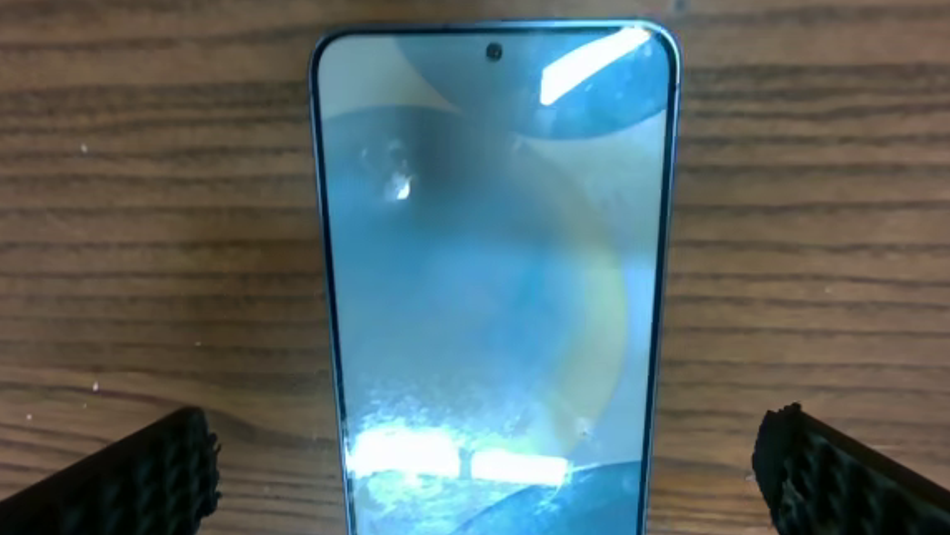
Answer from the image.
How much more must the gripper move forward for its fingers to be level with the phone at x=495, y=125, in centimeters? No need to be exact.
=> 4cm.
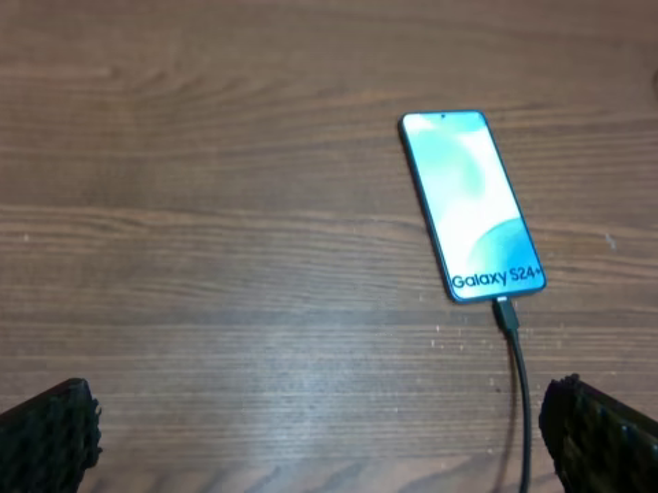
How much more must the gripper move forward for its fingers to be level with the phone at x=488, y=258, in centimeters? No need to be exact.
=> 21cm.
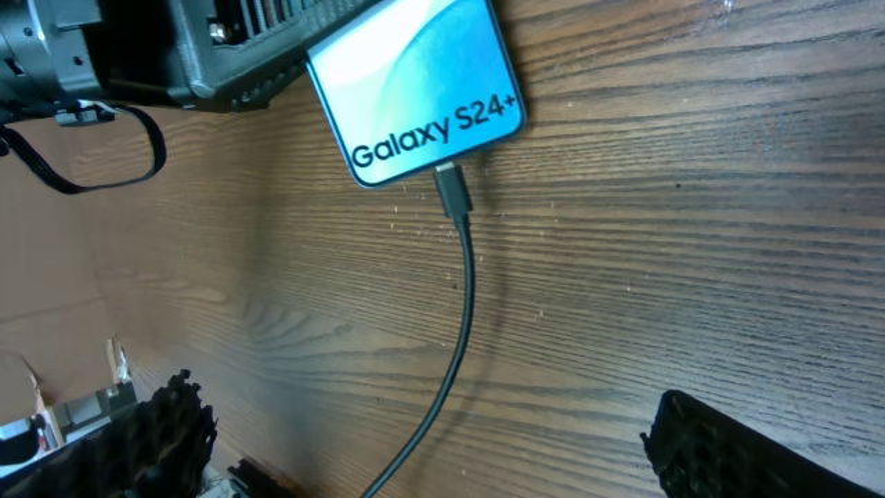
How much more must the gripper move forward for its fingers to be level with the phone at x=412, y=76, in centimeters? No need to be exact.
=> 12cm.
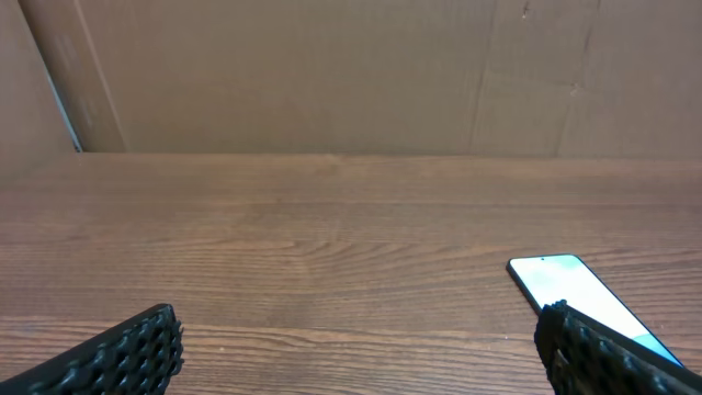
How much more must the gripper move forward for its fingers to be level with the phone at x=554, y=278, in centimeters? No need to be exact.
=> 20cm.
